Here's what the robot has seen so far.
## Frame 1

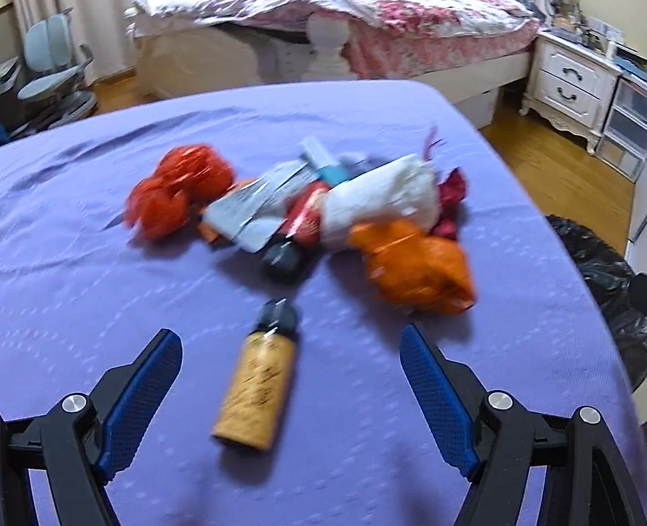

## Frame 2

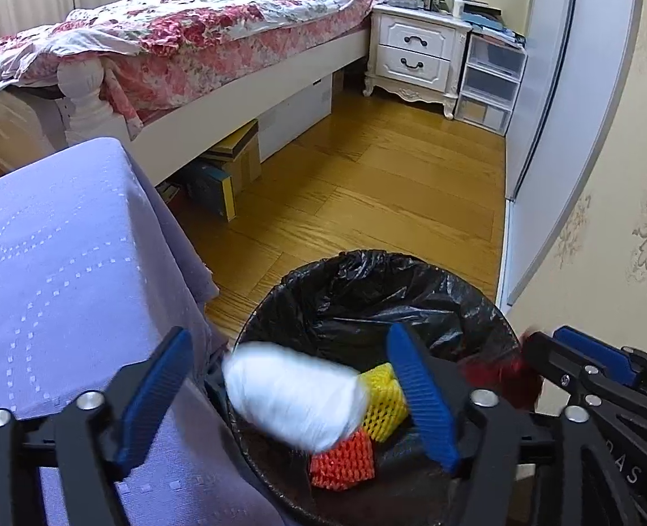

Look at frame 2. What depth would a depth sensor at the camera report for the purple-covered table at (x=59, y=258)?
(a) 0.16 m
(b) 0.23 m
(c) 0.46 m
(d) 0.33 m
(a) 0.16 m
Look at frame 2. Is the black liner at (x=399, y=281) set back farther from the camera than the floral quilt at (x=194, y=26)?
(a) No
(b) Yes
(a) No
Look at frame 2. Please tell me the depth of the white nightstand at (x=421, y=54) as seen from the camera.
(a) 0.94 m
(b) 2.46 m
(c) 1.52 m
(c) 1.52 m
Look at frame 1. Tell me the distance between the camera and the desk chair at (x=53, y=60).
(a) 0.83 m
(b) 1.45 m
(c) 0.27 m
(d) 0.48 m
(b) 1.45 m
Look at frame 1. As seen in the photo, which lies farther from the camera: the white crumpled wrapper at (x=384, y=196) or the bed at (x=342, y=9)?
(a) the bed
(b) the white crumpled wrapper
(a) the bed
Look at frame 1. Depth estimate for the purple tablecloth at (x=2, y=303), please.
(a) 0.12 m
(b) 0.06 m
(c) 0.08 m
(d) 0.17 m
(d) 0.17 m
